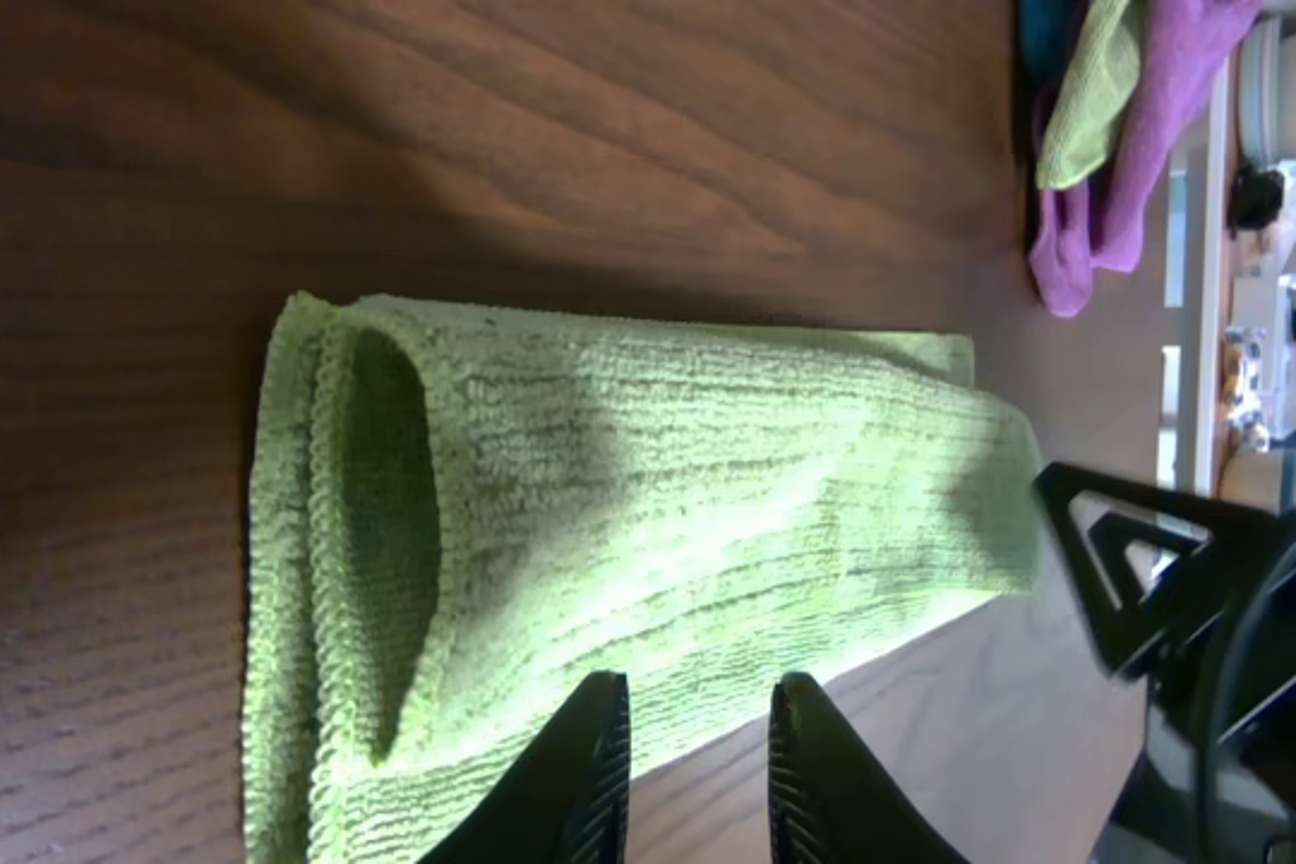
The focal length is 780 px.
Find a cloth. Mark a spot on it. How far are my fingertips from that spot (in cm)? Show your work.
Where the fingertips would meet: at (684, 708), depth: about 9.5 cm
Cloth: at (1105, 63), depth: about 35.2 cm
Ahead = object depth - fingertip depth = 35.2 - 9.5 = 25.7 cm
Right of the fingertips: about 18.9 cm
Down from the fingertips: about -20.2 cm
Total distance = sqrt(ahead^2 + right^2 + down^2) = sqrt(25.7^2 + 18.9^2 + (-20.2)^2) = 37.8 cm
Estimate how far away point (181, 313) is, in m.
0.115
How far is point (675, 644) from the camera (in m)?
0.189
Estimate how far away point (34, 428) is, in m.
0.103
